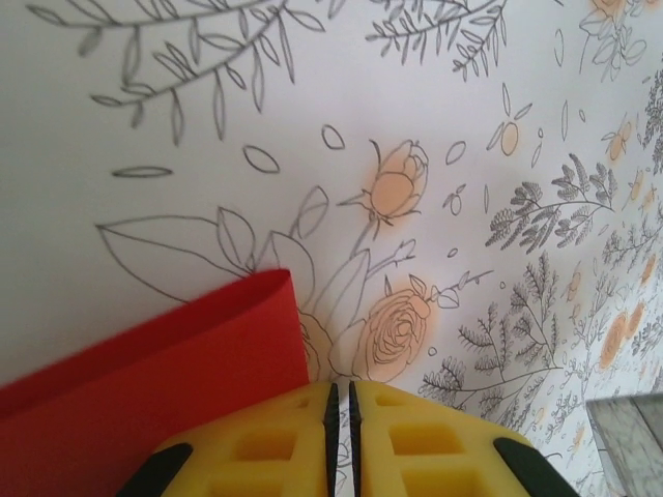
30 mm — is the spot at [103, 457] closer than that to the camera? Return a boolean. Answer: False
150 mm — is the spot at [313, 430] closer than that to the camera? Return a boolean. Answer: True
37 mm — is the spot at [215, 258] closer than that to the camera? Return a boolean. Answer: False
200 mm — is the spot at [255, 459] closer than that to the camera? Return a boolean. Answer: True
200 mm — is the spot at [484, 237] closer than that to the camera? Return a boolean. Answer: True
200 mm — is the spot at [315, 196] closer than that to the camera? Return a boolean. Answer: True
